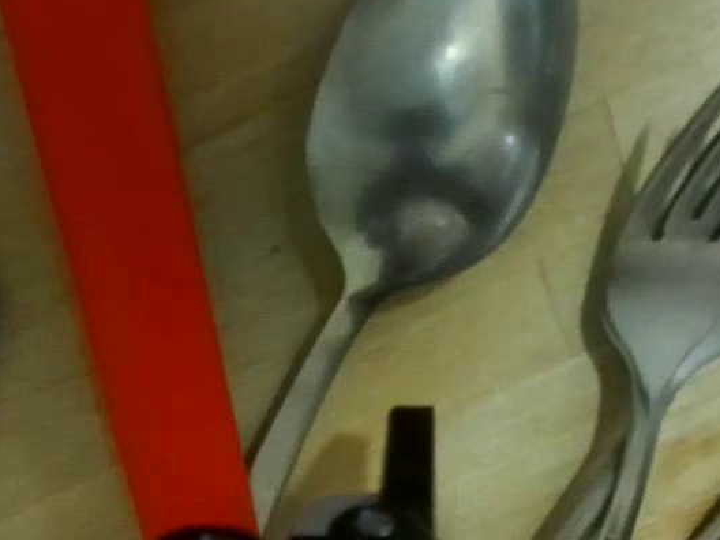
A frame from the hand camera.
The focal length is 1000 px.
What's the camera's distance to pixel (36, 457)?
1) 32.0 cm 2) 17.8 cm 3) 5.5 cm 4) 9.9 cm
2) 17.8 cm
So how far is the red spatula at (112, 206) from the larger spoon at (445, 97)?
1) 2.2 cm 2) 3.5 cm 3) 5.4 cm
3) 5.4 cm
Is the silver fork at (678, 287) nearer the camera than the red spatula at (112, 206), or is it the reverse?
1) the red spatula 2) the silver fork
1) the red spatula
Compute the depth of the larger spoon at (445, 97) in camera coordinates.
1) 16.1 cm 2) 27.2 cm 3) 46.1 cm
1) 16.1 cm
